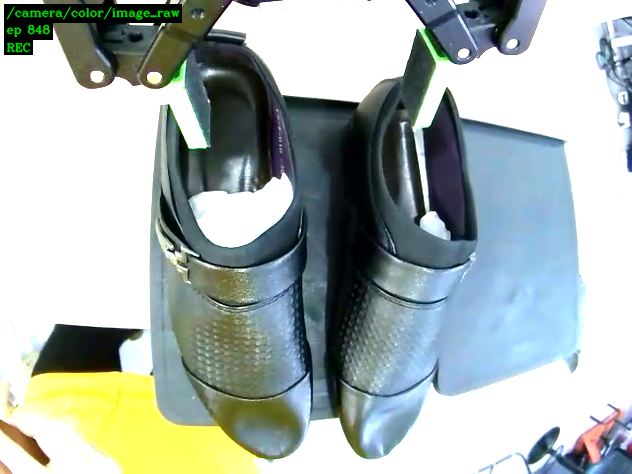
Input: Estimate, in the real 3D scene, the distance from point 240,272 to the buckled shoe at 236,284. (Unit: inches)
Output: 0.3
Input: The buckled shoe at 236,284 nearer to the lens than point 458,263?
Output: yes
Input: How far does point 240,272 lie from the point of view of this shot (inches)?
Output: 6.2
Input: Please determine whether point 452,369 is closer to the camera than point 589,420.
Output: yes
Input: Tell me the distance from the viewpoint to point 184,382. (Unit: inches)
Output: 9.0
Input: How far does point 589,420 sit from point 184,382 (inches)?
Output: 139.2
